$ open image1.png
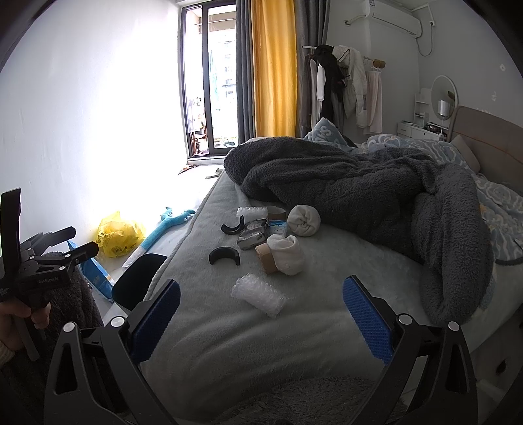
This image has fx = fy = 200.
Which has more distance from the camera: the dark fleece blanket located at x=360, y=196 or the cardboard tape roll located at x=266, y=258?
Of the two, the cardboard tape roll located at x=266, y=258 and the dark fleece blanket located at x=360, y=196, the farther is the dark fleece blanket.
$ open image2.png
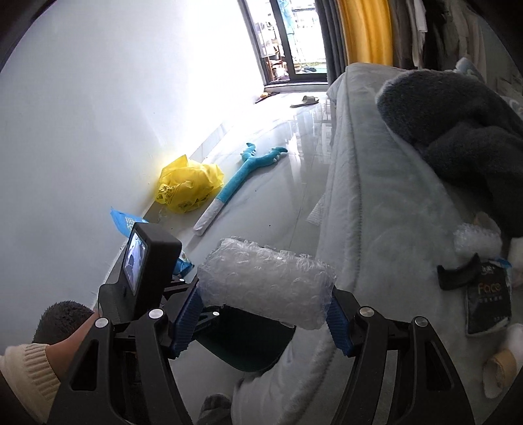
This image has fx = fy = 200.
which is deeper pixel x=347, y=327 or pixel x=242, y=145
In terms of distance to the camera, between pixel x=347, y=327 and pixel x=242, y=145 the larger belongs to pixel x=242, y=145.
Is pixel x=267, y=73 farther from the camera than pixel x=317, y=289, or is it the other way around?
Of pixel x=267, y=73 and pixel x=317, y=289, the more distant from the viewpoint is pixel x=267, y=73.
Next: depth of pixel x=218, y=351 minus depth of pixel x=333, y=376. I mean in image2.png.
With pixel x=333, y=376 set to zero depth, pixel x=218, y=351 sits at 17.0 cm.
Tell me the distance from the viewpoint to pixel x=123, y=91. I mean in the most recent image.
Pixel x=123, y=91 sits 61.5 cm from the camera.
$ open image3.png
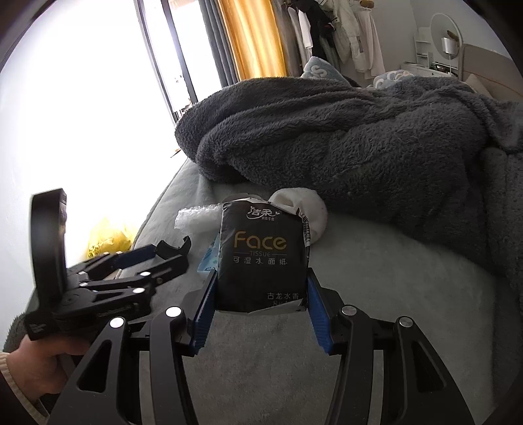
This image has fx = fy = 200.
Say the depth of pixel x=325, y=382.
The distance from the camera to pixel x=325, y=382 comes out to 10.4 cm.
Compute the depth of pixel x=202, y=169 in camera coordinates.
From the viewpoint of this photo, pixel x=202, y=169 is 30.8 cm away.
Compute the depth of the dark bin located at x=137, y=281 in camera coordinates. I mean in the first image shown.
From the lens, the dark bin located at x=137, y=281 is about 55.7 cm away.
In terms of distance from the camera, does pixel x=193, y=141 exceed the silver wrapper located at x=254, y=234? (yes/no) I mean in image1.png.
yes
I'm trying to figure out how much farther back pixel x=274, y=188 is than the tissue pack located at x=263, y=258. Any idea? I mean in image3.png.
Taking the tissue pack located at x=263, y=258 as the reference, pixel x=274, y=188 is farther away by 13.1 cm.
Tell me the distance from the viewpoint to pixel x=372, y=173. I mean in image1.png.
Measured from the camera, pixel x=372, y=173 is 39.5 cm away.
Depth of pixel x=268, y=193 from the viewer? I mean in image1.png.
The distance between the lens and pixel x=268, y=193 is 50.2 cm.
